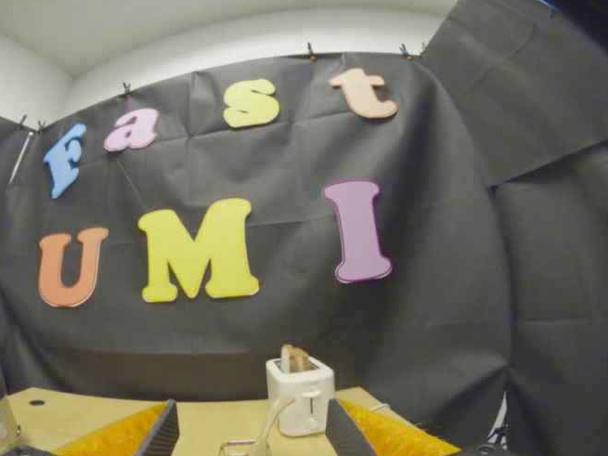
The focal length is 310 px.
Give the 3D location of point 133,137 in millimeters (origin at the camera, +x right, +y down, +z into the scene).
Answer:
(-623, -436, 1016)

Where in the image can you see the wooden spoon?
(269, 420)

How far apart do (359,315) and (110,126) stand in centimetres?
124.6

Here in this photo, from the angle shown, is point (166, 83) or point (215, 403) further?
point (166, 83)

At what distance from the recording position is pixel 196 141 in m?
0.984

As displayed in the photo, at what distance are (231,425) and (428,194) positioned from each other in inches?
35.15

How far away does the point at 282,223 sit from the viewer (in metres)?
0.872

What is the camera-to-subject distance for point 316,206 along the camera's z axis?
0.885m

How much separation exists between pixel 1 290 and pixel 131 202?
2.320 ft

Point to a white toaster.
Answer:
[298, 393]

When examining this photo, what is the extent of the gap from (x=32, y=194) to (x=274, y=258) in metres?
1.128

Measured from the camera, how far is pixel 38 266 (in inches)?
33.48

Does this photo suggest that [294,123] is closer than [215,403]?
No

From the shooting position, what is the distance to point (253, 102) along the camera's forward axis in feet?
3.387

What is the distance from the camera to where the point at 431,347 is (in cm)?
76.5

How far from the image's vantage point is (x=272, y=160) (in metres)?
0.950

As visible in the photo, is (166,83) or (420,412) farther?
(166,83)

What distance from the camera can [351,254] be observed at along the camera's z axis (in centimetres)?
83.4

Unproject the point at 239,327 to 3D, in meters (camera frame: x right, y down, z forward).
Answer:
(-0.170, 0.302, 0.775)
